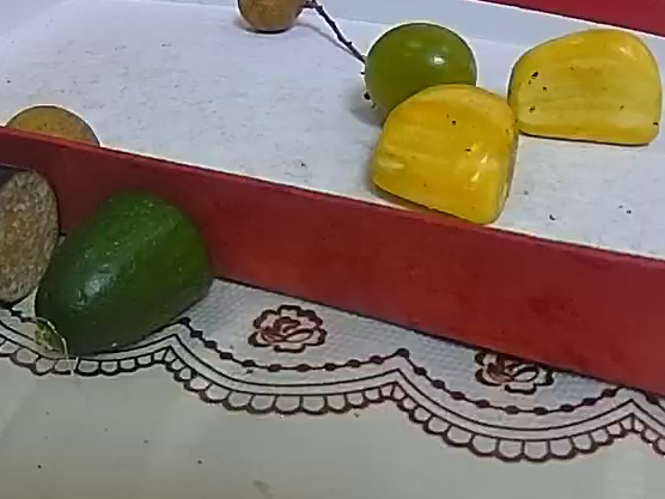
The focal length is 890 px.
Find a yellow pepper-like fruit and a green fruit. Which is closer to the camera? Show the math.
Yellow pepper-like fruit: pixel (451, 139), depth: about 23.4 cm
Green fruit: pixel (410, 58), depth: about 26.1 cm
Depths: 23.4 < 26.1
Closer: yellow pepper-like fruit
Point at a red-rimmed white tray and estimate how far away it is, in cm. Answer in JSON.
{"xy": [623, 263], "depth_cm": 16.9}
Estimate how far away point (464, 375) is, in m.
0.20
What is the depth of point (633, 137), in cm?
26.7
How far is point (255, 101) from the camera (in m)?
0.30
